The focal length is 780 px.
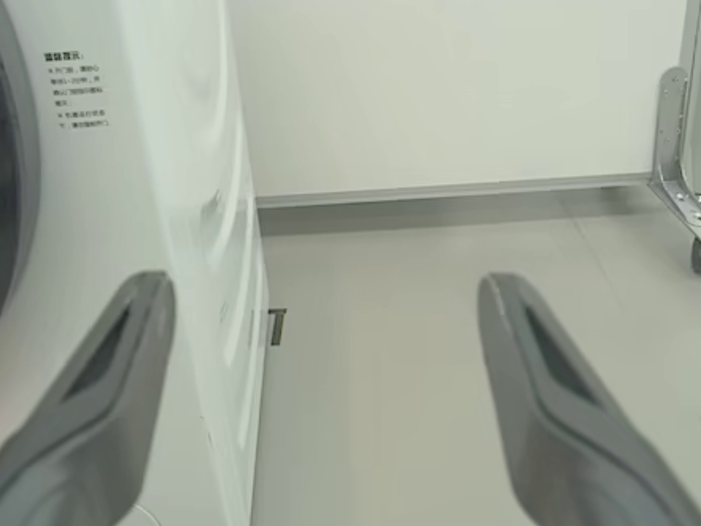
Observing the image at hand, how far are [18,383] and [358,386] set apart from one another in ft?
1.523

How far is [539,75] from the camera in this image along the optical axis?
3.588ft

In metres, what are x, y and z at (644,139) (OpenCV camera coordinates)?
(0.419, -0.179, 1.157)

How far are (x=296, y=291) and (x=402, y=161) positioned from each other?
249 millimetres

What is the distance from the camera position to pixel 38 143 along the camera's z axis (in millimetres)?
460

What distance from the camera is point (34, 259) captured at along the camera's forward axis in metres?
0.495

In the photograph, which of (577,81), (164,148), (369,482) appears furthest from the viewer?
(577,81)

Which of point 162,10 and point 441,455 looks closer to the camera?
point 162,10

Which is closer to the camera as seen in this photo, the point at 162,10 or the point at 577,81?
the point at 162,10

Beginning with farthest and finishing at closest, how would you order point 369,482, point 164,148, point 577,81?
point 577,81, point 369,482, point 164,148

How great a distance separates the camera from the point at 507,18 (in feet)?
3.429

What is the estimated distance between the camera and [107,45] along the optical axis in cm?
43.7

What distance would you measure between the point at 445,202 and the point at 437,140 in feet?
0.748

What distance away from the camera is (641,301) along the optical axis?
3.422 ft

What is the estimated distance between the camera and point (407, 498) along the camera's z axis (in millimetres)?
766

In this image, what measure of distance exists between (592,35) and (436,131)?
0.780ft

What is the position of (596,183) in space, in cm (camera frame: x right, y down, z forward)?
(36.6, -12.0, 120.4)

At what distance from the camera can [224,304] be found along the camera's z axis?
670 mm

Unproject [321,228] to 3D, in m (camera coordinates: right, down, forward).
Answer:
(-0.053, -0.059, 1.301)

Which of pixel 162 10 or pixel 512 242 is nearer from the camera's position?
pixel 162 10

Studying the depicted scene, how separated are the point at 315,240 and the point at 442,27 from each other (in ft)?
1.287

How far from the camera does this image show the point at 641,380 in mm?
899

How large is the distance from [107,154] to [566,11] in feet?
2.484
